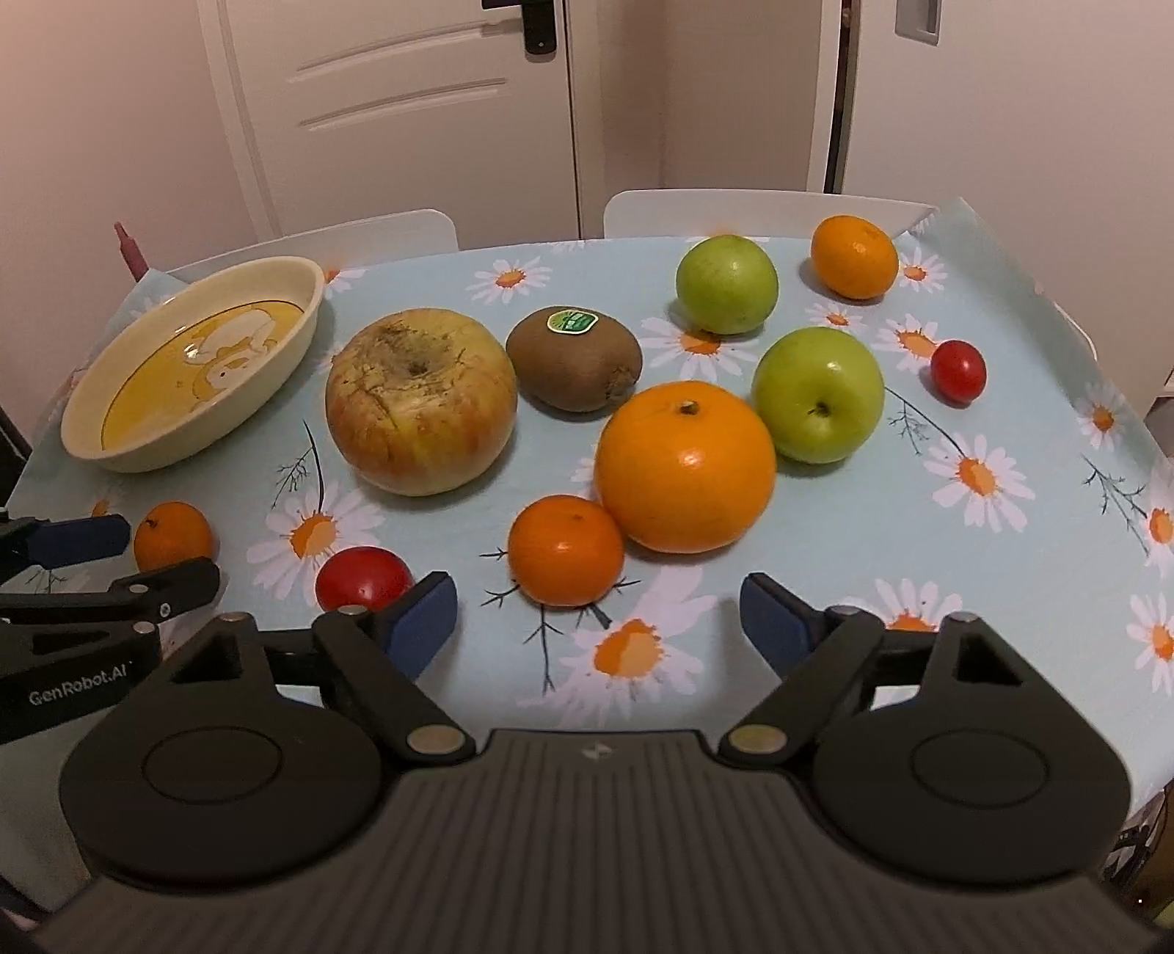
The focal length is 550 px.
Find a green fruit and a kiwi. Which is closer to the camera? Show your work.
Green fruit: pixel (727, 282), depth ≈ 25.2 cm
Kiwi: pixel (572, 369), depth ≈ 22.0 cm
Compare the depths: 22.0 < 25.2
Closer to the camera: kiwi
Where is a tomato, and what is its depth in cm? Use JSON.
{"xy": [955, 365], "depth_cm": 22.8}
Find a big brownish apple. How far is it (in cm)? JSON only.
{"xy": [422, 392], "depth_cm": 17.4}
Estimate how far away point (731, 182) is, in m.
0.63
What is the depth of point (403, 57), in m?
0.89
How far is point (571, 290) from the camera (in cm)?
32.0
